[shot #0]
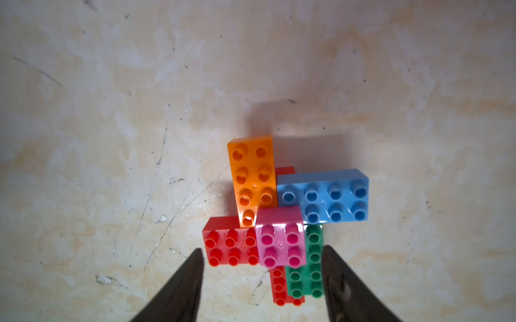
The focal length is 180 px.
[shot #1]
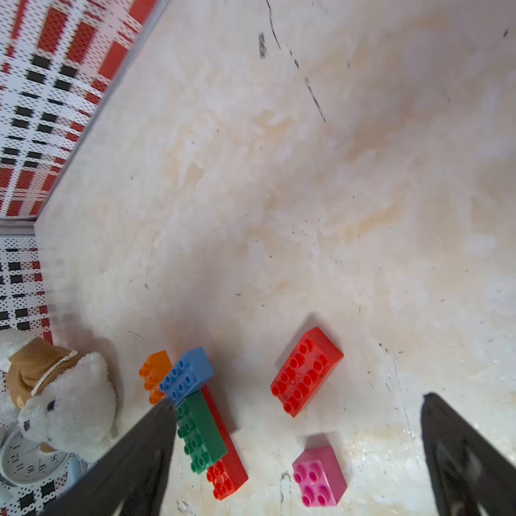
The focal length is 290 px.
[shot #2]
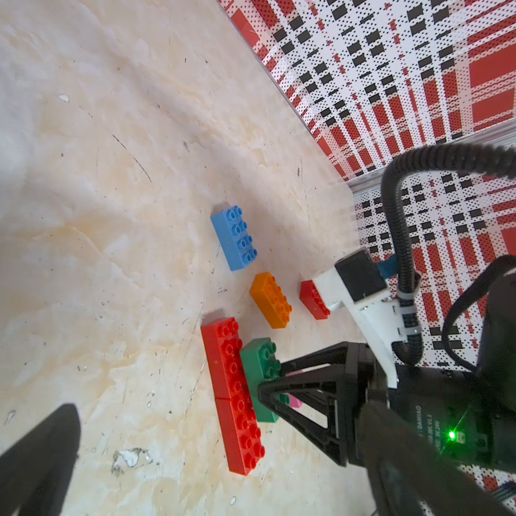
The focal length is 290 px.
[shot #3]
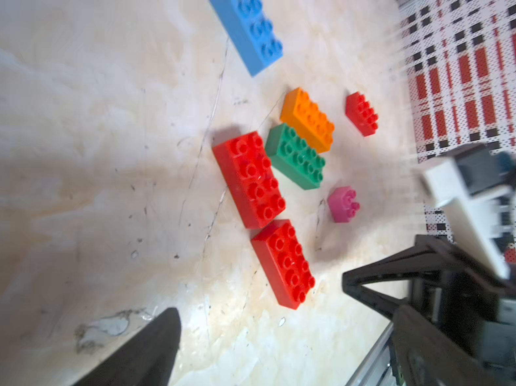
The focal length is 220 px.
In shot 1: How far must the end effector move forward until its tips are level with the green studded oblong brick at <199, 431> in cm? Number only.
11.9
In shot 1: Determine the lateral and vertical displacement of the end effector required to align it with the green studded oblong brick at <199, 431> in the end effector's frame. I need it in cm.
9.4 left / 18.6 down
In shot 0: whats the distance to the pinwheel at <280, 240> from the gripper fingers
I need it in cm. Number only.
2.7
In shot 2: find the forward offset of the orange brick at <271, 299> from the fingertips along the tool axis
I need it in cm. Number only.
22.8
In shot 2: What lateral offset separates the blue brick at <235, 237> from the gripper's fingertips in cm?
1.8 right
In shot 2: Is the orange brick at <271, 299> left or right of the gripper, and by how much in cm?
6.4 right
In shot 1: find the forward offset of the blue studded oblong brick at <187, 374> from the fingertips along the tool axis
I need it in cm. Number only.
14.3
